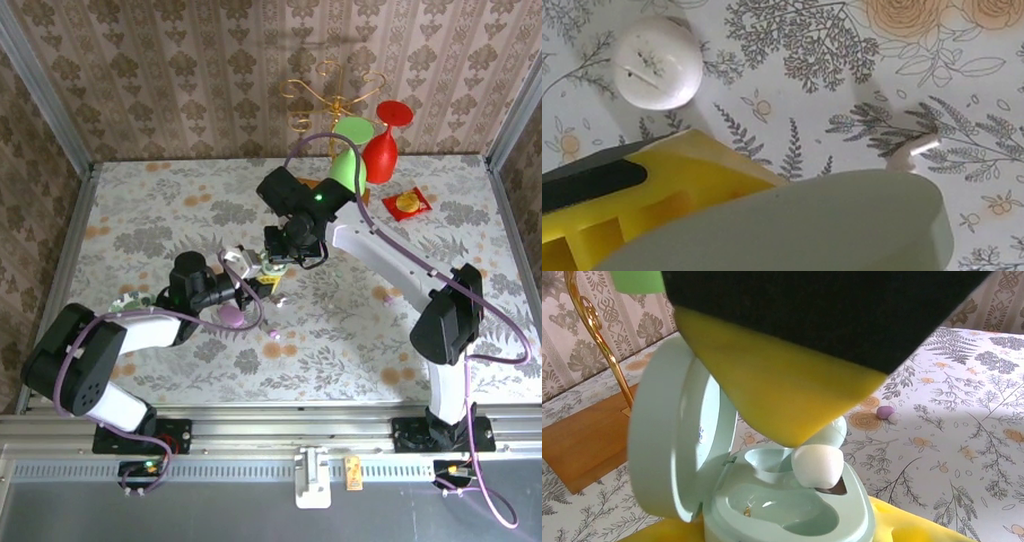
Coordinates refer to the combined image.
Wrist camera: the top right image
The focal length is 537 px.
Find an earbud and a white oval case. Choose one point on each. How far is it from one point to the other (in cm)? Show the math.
Earbud: at (912, 152), depth: about 26.2 cm
White oval case: at (656, 62), depth: about 26.9 cm
Offset in the image plane: about 13.5 cm
Depth offset = 26.9 - 26.2 = 0.7 cm
Distance = sqrt(offset in the image plane^2 + depth offset^2) = sqrt(13.5^2 + 0.7^2) = 13.5 cm
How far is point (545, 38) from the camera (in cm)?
30.8
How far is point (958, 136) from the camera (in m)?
0.26
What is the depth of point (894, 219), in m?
0.08
